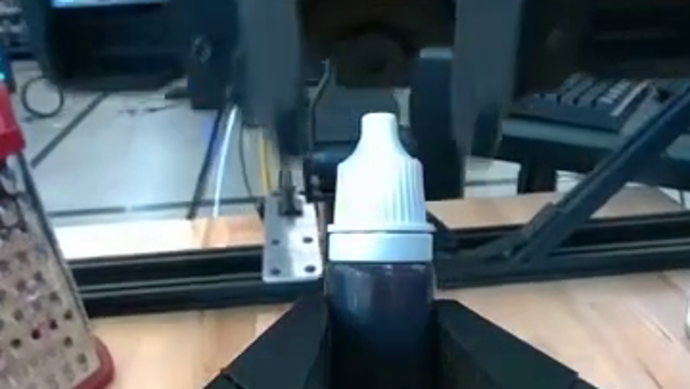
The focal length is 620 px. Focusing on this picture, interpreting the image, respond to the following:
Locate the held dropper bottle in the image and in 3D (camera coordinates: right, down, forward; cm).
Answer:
(380, 296), at (0.5, 1.6, 9.6)

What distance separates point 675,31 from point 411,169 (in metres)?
0.11

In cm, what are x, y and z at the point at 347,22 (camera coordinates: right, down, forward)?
(0.1, -4.6, 16.9)

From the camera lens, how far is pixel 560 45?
0.15 m

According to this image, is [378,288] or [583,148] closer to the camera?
[378,288]

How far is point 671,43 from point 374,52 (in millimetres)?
79

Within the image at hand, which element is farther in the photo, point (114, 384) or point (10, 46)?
point (10, 46)

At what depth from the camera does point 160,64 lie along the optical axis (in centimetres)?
16.8

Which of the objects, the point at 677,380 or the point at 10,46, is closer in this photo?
the point at 677,380

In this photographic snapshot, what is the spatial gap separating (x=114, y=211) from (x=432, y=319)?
2794 mm

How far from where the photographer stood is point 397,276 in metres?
0.10

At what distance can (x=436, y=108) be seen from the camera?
792mm

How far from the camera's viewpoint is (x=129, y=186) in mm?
2951

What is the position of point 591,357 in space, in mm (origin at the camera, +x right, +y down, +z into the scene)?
(174, 116, 440)

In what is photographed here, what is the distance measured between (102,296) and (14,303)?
5.33 inches

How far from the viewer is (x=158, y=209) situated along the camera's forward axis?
8.881 ft

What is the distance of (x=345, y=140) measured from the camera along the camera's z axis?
46.7 centimetres

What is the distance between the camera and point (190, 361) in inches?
17.76
